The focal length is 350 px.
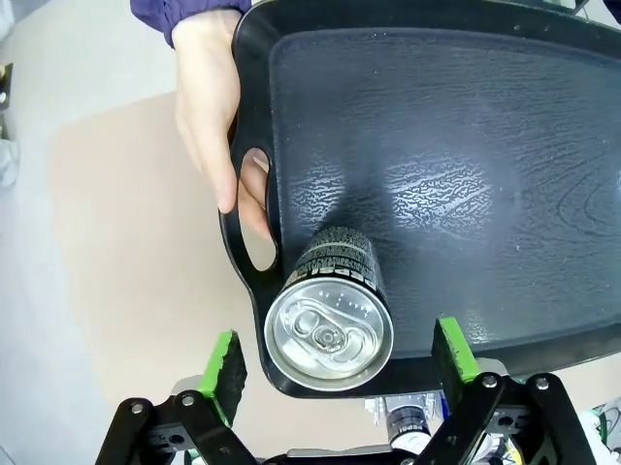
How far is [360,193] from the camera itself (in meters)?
0.255

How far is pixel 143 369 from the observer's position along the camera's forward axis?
20.15 inches

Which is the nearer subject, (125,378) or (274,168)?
(274,168)

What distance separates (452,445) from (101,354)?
2.034ft

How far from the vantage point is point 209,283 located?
467mm

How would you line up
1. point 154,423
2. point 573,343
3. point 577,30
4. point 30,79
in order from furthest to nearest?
point 30,79 → point 573,343 → point 577,30 → point 154,423

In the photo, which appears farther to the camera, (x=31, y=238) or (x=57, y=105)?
(x=31, y=238)

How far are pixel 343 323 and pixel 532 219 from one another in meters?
0.171

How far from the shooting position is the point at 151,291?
1.574ft

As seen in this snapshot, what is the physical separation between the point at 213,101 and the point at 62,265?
504 millimetres

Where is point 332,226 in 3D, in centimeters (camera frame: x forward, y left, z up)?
(26.5, -1.6, 0.8)

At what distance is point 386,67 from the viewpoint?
230 millimetres

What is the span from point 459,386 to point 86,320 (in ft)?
1.971

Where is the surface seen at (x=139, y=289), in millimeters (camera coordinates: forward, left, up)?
(482, 257, -79)

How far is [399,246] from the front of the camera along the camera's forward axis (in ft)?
0.842

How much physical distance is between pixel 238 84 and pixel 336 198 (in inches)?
4.24

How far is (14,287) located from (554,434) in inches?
34.08

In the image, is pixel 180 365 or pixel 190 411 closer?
pixel 190 411

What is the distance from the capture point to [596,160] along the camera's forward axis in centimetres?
21.4

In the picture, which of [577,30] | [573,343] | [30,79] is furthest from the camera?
[30,79]

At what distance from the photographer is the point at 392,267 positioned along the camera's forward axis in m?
0.261

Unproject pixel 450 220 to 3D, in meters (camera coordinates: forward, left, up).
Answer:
(0.247, -0.104, 0.012)

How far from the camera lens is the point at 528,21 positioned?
187mm
